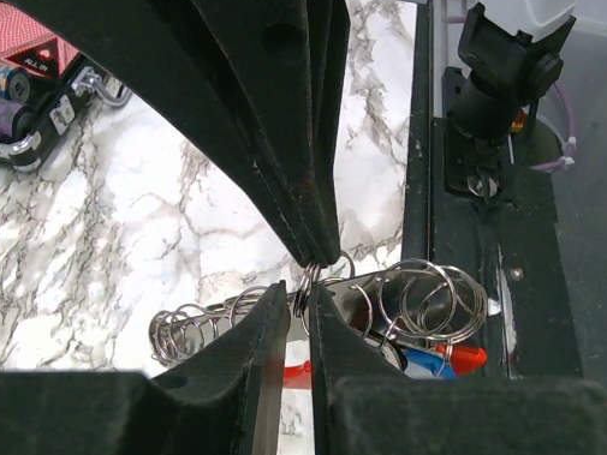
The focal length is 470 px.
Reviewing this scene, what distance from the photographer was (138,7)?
0.078 metres

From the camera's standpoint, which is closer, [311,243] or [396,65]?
[311,243]

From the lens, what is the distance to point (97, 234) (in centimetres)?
39.0

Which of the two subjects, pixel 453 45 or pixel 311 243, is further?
pixel 453 45

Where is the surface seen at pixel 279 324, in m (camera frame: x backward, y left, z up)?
(-0.125, 0.006, -0.026)

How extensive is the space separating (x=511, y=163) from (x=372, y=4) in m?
0.313

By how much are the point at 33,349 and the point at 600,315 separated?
0.452 meters

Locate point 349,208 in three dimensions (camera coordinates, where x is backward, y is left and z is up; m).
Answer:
(-0.437, -0.042, 0.018)

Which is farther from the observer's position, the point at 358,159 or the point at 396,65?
the point at 396,65

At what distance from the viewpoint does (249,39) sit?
0.087m

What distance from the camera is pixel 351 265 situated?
377mm

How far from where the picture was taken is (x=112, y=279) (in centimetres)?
36.9

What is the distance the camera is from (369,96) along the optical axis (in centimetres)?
53.2

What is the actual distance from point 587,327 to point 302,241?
35.6cm

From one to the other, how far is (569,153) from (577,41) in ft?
0.824

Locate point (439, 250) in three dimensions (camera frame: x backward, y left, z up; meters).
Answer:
(-0.422, -0.123, -0.021)

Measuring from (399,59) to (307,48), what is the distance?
531 millimetres

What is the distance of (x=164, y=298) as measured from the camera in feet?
1.196

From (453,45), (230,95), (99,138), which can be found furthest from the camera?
(453,45)

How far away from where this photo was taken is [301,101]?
0.101 m

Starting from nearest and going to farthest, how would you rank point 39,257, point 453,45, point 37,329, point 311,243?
point 311,243 < point 37,329 < point 39,257 < point 453,45

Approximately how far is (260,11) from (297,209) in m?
0.058

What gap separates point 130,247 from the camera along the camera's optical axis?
387 millimetres
